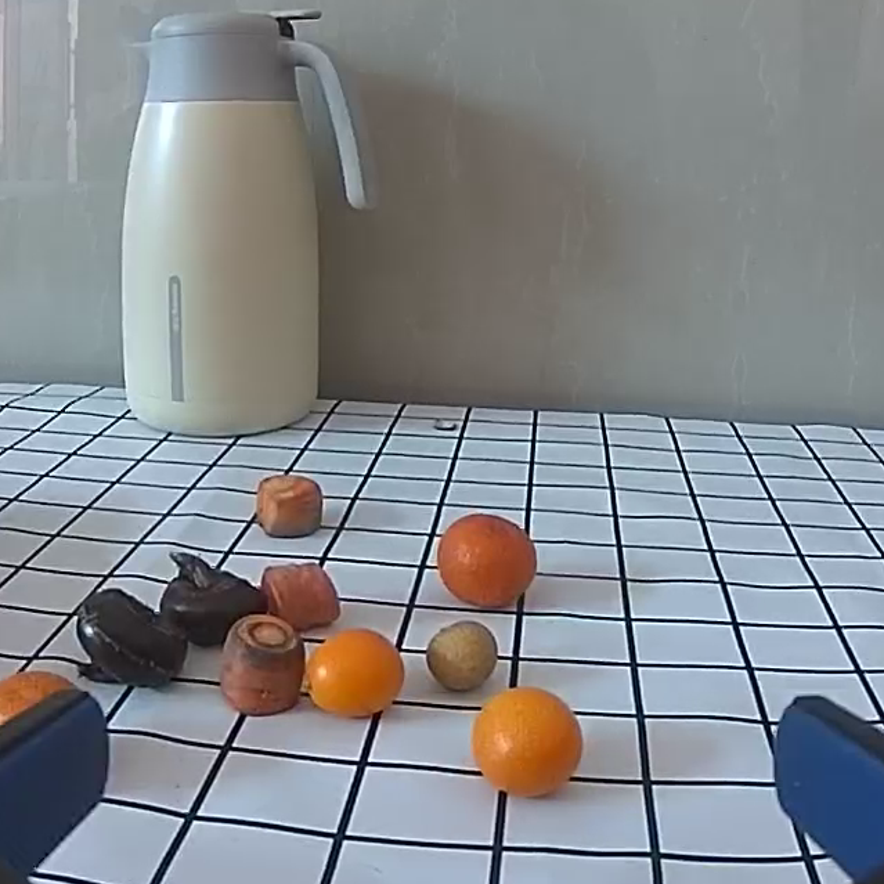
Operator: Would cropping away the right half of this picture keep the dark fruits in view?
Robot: yes
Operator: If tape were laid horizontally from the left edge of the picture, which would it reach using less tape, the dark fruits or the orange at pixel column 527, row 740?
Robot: the dark fruits
